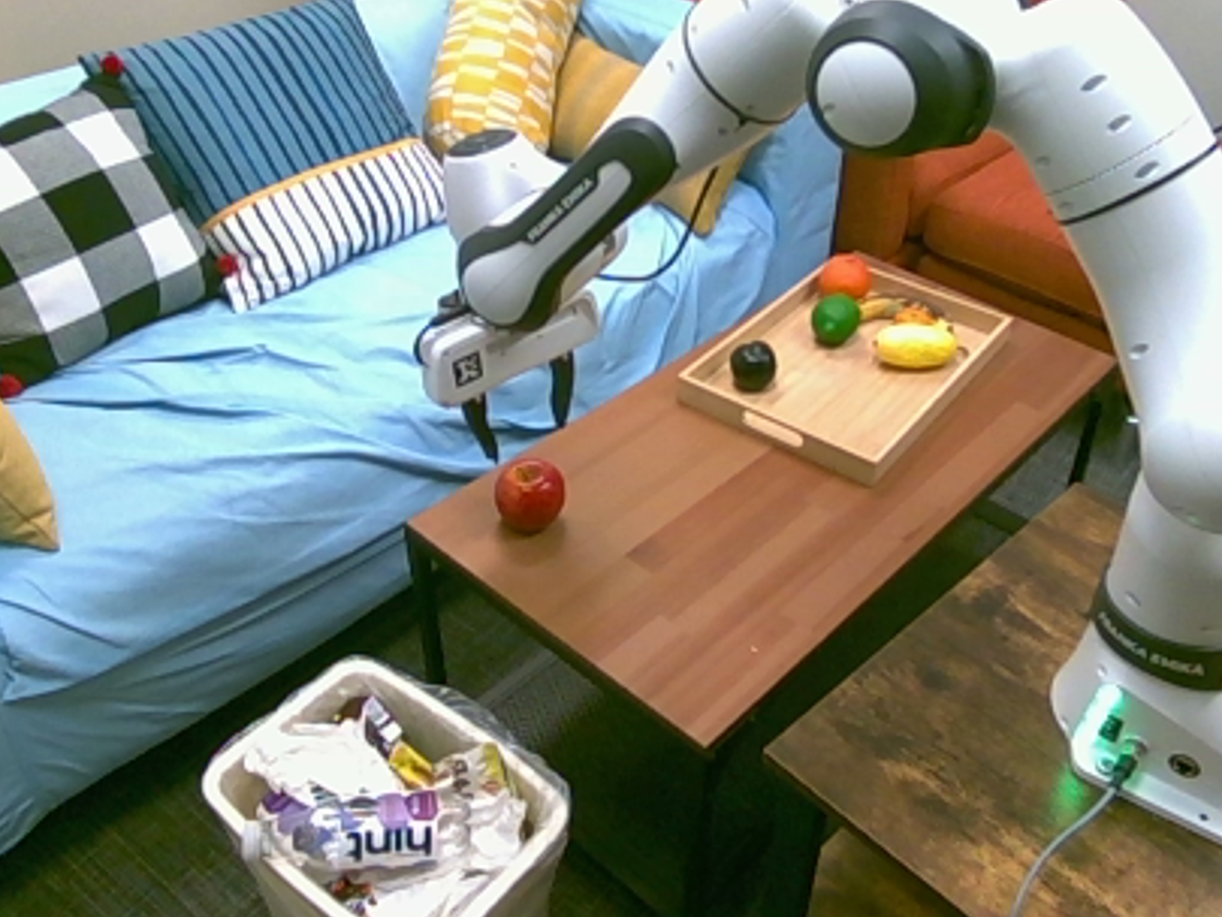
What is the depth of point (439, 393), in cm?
118.2
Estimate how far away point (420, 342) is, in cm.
116.1
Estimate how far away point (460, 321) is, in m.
1.179
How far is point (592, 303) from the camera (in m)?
1.251
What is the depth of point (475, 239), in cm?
102.7
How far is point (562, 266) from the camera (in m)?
0.993
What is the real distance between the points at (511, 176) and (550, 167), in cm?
3.7
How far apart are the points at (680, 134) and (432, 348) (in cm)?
37.4
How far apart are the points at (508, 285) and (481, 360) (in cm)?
19.9
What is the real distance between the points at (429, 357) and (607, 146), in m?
0.342
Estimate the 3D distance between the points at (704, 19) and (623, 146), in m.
0.111
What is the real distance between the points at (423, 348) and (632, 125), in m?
0.360
